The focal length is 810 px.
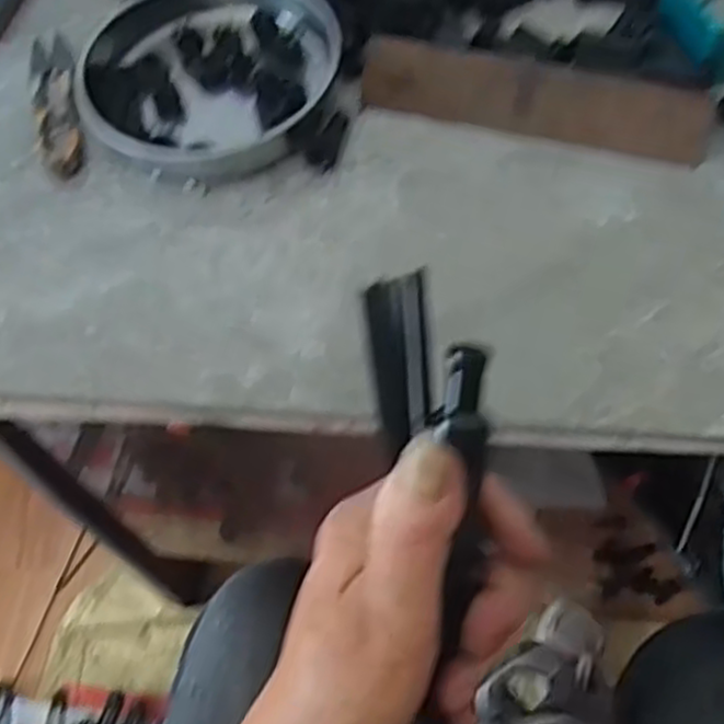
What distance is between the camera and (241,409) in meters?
0.373

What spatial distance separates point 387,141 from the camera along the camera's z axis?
44.4 centimetres

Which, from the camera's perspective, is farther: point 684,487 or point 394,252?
point 684,487

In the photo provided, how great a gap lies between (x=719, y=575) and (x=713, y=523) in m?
0.071

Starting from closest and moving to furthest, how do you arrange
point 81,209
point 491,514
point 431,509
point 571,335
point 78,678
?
point 431,509 < point 491,514 < point 571,335 < point 81,209 < point 78,678

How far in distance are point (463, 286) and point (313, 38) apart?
0.633 ft

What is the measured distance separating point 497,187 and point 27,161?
25.9 centimetres

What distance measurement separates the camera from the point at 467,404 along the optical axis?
0.247m

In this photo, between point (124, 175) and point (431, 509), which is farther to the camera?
point (124, 175)

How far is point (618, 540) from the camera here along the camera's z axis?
1113mm

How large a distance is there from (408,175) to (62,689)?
92.2cm

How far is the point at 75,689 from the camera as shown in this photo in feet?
3.494

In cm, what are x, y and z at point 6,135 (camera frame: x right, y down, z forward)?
(-20.2, -12.9, 46.1)

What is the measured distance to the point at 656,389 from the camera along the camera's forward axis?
36.1cm

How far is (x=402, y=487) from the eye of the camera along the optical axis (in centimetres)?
24.2

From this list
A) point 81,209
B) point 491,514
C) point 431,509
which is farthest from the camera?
point 81,209

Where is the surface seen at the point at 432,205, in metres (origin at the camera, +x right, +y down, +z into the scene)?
(0.036, -0.081, 0.420)

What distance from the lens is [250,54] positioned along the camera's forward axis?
1.580 ft

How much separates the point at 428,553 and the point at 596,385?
0.156 meters

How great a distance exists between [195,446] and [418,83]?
859 mm

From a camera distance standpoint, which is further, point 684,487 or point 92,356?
point 684,487

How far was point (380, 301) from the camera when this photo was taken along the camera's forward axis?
0.240 metres

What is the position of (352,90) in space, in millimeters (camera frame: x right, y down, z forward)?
(-6, -155, 465)
